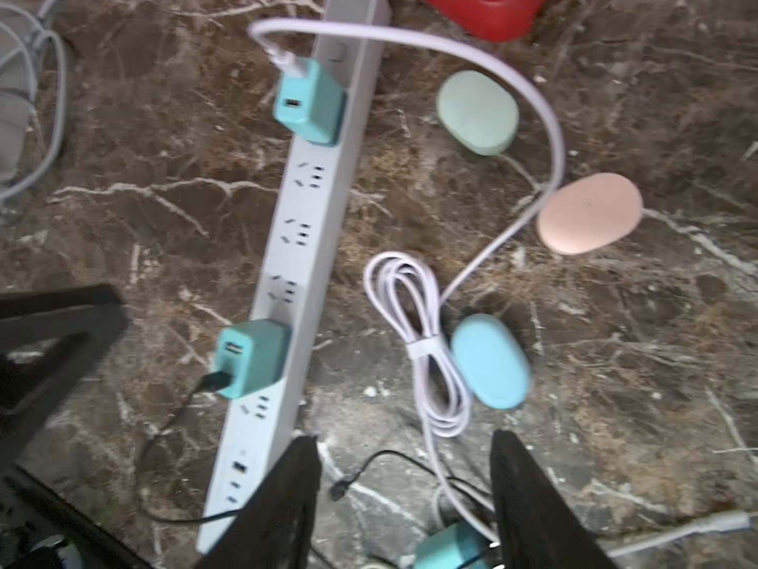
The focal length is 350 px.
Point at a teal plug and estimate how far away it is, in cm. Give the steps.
Position in the image: (252, 341)
Edge pixels: (216, 353), (283, 365)
Apparent size = √((283 - 216)² + (365 - 353)²) = 68 px
Actual size ≈ 4.6 cm
Depth = focal length · actual size / apparent size = 350 · 4.6 / 68 = 23.7 cm
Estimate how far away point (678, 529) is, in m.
0.211
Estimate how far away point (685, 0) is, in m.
0.234
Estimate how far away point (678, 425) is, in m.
0.218
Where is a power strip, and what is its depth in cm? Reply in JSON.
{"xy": [301, 247], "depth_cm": 26.8}
